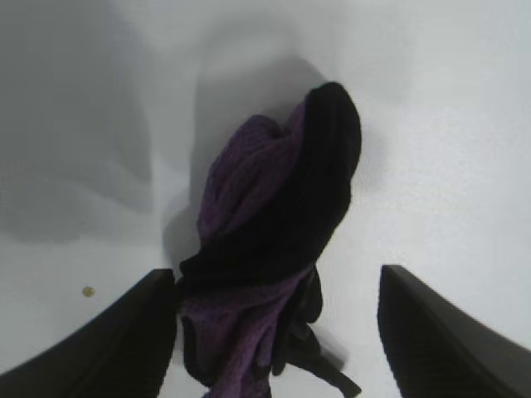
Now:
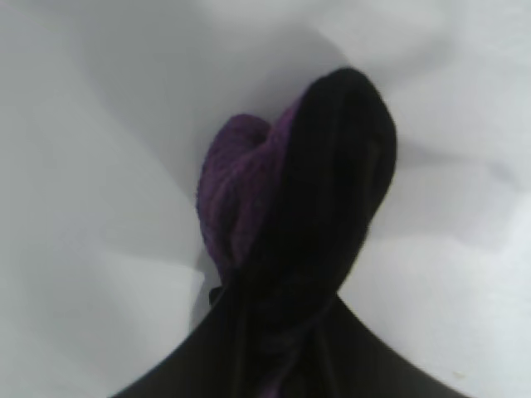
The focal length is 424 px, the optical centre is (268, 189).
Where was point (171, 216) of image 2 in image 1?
out of view
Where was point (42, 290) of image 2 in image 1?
out of view
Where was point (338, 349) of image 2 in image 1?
on the gripper
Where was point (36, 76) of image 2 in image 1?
out of view
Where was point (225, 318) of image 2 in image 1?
on the gripper
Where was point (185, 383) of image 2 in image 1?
on the gripper
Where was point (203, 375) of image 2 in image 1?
on the gripper
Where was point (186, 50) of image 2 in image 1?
out of view
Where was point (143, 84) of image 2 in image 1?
out of view
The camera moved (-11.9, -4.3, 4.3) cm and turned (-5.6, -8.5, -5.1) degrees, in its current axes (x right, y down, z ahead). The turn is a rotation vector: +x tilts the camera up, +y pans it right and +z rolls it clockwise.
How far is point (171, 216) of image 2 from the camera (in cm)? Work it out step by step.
Same point in image 1: out of view, so can't triangulate
Estimated depth ≈ 14.3 cm
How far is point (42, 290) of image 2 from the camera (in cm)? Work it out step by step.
Same point in image 1: out of view, so can't triangulate
Estimated depth ≈ 16.0 cm
